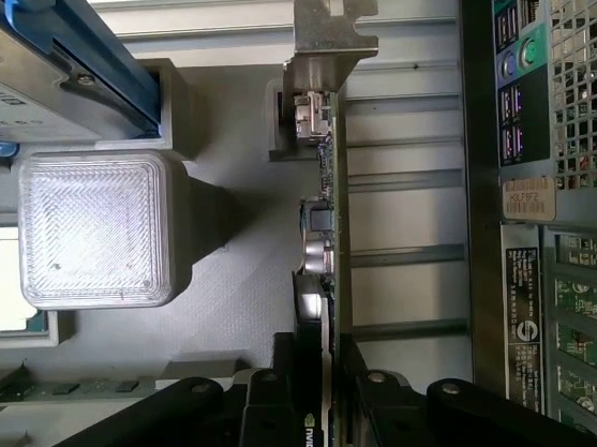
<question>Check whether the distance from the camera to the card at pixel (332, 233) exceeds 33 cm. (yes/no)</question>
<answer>No</answer>
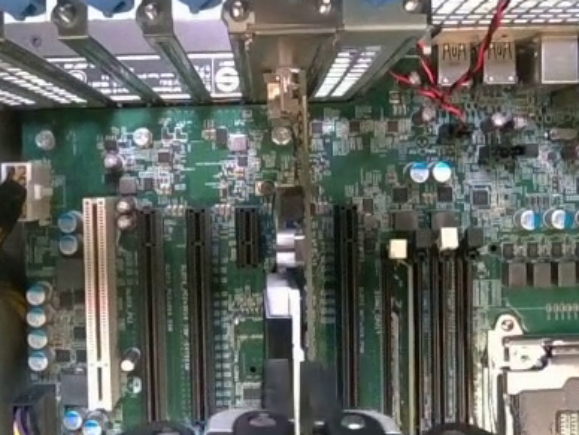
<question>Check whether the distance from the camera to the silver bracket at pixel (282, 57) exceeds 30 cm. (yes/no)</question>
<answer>No</answer>
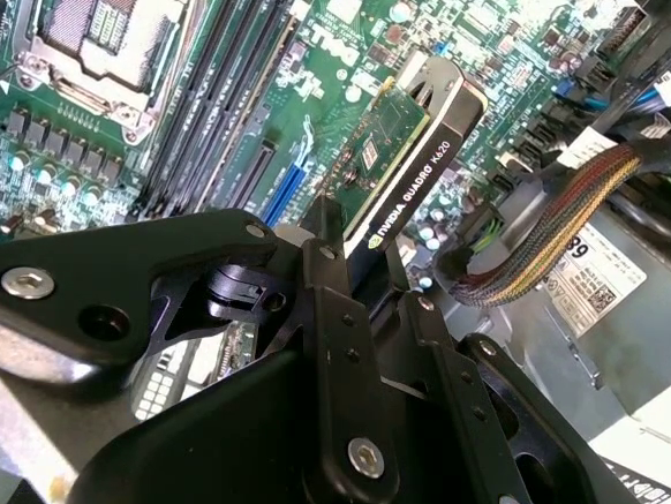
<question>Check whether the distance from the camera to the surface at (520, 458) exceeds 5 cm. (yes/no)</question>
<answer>Yes</answer>
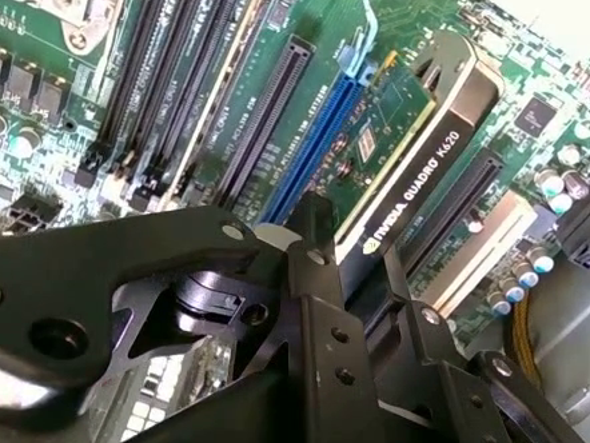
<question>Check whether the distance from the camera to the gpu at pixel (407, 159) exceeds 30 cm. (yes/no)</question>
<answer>No</answer>
